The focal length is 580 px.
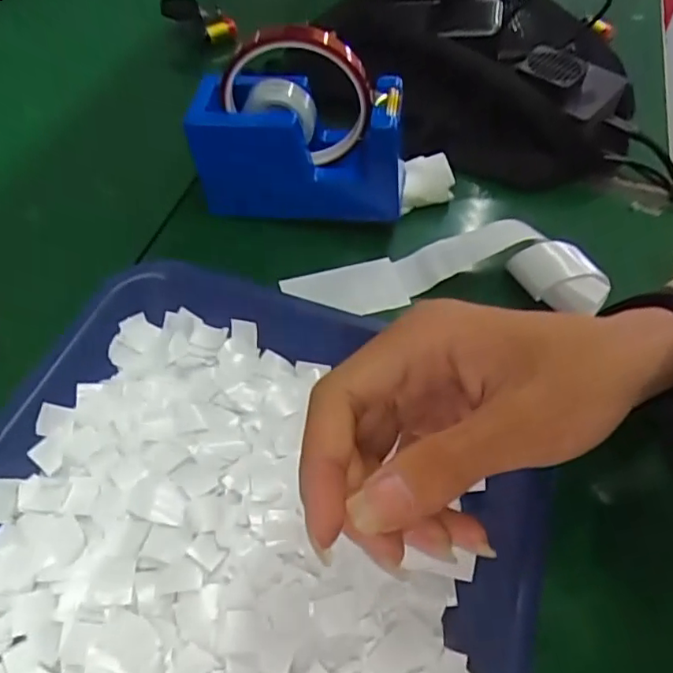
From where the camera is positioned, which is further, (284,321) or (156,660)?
(284,321)

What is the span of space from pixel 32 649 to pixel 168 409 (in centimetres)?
11.5

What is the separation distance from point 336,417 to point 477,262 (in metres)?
0.22

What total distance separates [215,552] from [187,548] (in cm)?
1.2

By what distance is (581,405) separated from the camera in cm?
18.5

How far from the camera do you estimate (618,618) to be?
0.27 m

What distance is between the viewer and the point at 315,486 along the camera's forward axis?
0.561 ft

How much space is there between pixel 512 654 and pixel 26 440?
23.1 cm

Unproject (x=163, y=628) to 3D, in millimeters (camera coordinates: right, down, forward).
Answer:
(-70, 118, 233)

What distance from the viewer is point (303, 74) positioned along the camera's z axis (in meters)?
0.34

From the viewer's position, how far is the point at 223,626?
23.0 centimetres

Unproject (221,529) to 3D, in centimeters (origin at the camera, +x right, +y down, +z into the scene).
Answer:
(-5.2, 8.7, 25.9)

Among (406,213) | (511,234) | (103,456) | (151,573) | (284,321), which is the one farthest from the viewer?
(406,213)

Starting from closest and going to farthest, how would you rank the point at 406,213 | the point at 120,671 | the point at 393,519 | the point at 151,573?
the point at 393,519, the point at 120,671, the point at 151,573, the point at 406,213

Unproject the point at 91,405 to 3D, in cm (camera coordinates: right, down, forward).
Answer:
(-12.5, 3.5, 29.3)

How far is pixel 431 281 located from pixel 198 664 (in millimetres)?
245

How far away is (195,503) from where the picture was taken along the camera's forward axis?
26.1cm

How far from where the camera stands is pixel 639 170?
17.62 inches

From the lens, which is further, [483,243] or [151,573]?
[483,243]

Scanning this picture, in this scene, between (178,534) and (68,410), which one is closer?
(178,534)

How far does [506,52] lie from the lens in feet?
1.48

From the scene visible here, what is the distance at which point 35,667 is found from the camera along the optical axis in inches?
8.71
